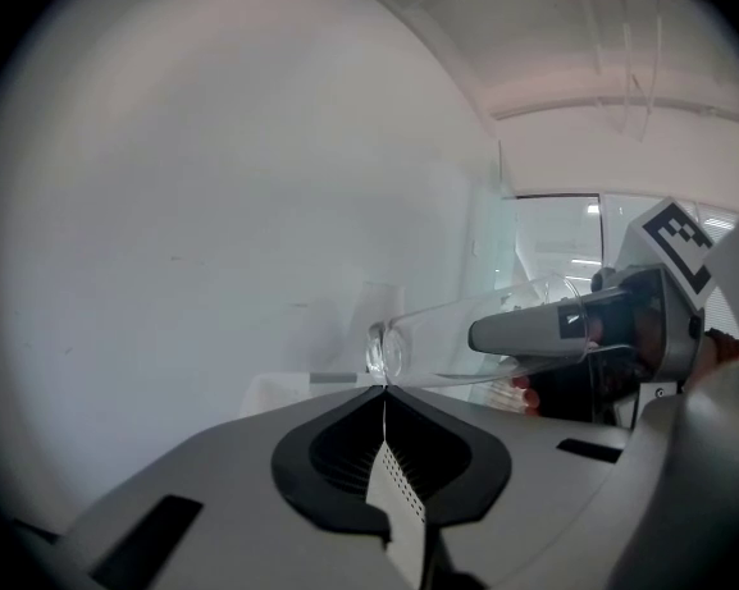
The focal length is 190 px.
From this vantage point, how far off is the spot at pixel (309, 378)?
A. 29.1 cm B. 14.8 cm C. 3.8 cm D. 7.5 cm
A

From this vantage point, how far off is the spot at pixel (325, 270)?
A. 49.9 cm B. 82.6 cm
A

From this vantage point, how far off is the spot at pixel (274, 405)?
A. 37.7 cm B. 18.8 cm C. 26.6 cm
C

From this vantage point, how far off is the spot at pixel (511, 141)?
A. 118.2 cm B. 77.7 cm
A

